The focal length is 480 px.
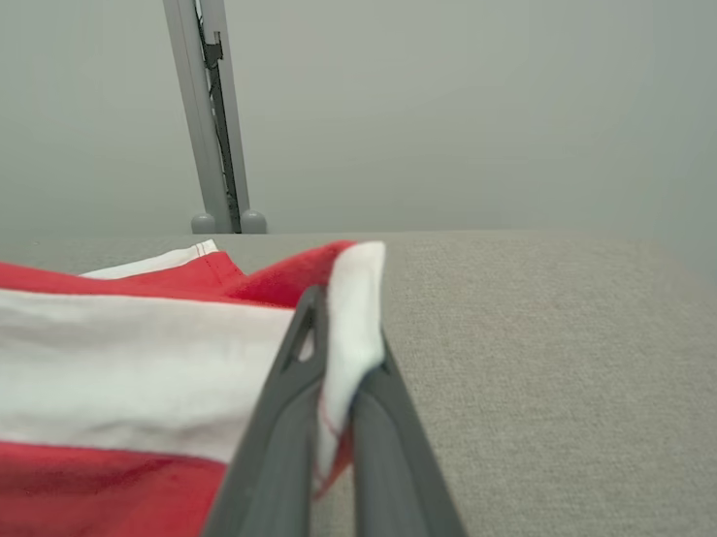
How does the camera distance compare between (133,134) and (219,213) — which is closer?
(133,134)

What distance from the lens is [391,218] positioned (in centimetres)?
75.4

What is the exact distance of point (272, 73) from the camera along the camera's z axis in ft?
2.080

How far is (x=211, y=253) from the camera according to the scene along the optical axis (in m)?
0.401

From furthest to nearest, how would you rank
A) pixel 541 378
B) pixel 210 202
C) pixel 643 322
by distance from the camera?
pixel 210 202 > pixel 643 322 > pixel 541 378

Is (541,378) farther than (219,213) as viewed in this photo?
No

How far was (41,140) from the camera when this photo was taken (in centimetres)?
65.8

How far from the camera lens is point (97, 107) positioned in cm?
63.9

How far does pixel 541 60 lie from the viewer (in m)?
0.638

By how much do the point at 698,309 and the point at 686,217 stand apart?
1.707ft

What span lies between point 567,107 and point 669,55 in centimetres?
14.3

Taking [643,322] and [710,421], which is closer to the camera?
[710,421]

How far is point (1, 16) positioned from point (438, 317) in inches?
26.40

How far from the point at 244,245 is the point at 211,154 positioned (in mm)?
320

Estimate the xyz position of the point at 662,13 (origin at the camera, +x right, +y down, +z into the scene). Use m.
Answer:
(0.390, -0.329, 0.611)

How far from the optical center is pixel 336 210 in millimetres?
745

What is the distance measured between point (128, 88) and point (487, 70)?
0.486m

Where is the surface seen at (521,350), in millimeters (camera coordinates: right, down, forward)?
(103, 52, 303)

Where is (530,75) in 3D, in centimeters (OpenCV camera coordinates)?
(23.1, -26.2, 64.7)

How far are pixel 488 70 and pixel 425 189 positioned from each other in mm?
185

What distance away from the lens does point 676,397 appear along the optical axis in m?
0.271

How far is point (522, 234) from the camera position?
449 millimetres

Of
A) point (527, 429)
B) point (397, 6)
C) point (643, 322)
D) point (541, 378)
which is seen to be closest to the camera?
point (527, 429)
